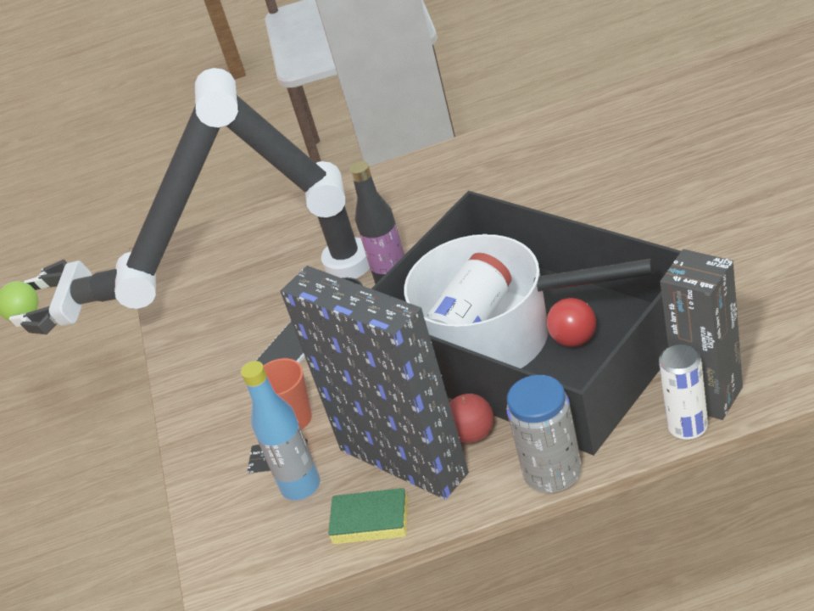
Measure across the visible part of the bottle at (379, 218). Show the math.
Actual size: about 5.8 cm
Opposite edges: (357, 225), (393, 214)
Size in pixels = sqrt((393 - 357)^2 + (225 - 214)^2) = 38 px
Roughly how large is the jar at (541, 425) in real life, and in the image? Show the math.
Actual size: about 16.2 cm
Opposite edges: (531, 376), (555, 491)
Size in pixels = sqrt((555 - 531)^2 + (491 - 376)^2) = 117 px
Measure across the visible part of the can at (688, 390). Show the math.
Actual size: about 5.2 cm
Opposite edges: (663, 394), (703, 389)
Size in pixels = sqrt((703 - 663)^2 + (394 - 389)^2) = 40 px
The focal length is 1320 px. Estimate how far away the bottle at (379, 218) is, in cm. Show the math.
Distance from the camera = focal length * actual size / size in pixels = 1320 * 5.8 / 38 = 201.5 cm
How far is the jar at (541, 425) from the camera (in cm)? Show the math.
Distance from the camera = focal length * actual size / size in pixels = 1320 * 16.2 / 117 = 182.8 cm
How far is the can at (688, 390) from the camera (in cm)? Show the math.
Distance from the camera = focal length * actual size / size in pixels = 1320 * 5.2 / 40 = 171.6 cm
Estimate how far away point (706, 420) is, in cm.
176.5
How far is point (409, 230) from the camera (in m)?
2.24
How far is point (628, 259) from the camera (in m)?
1.95
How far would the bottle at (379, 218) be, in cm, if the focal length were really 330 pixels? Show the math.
Distance from the camera = focal length * actual size / size in pixels = 330 * 5.8 / 38 = 50.4 cm
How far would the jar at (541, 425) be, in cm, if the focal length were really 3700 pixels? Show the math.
Distance from the camera = focal length * actual size / size in pixels = 3700 * 16.2 / 117 = 512.3 cm
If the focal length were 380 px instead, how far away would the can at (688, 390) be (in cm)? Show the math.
Distance from the camera = focal length * actual size / size in pixels = 380 * 5.2 / 40 = 49.4 cm
